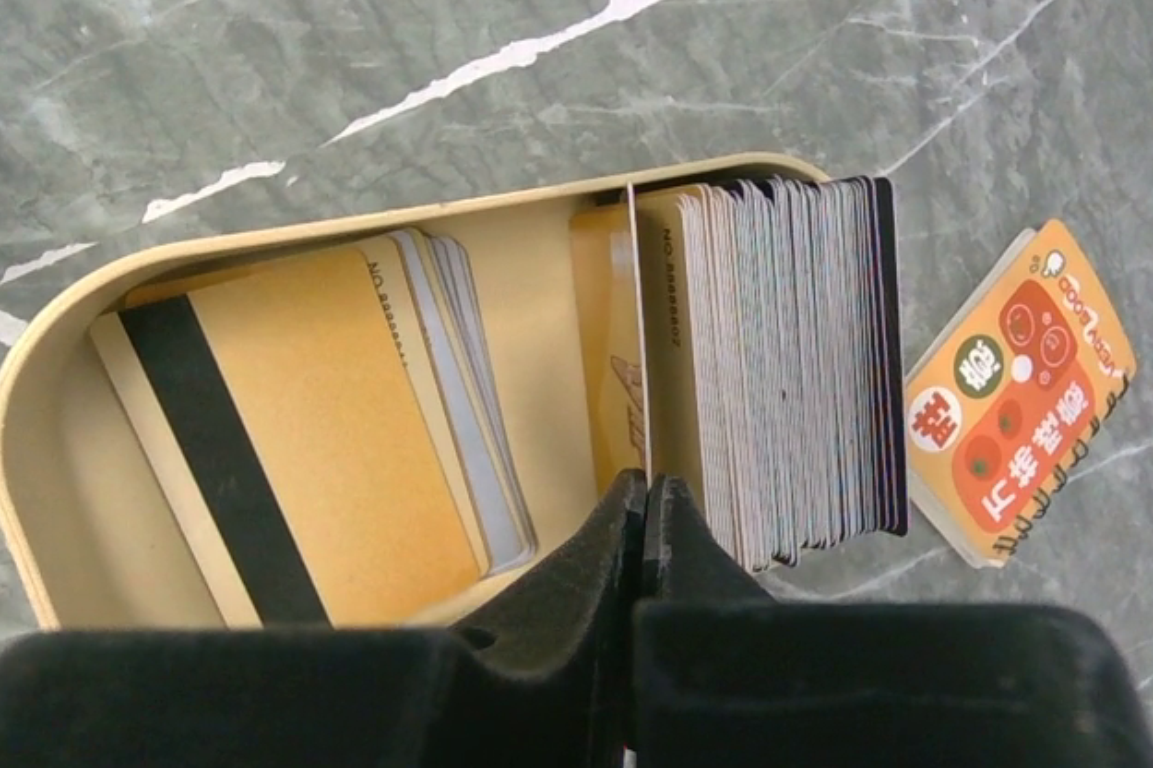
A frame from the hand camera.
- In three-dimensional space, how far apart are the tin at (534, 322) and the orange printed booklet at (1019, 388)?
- 7.0 in
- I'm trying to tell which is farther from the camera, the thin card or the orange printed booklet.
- The orange printed booklet.
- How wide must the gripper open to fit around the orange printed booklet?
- Somewhere near 4.3 in.
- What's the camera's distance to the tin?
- Its depth is about 8.2 in.
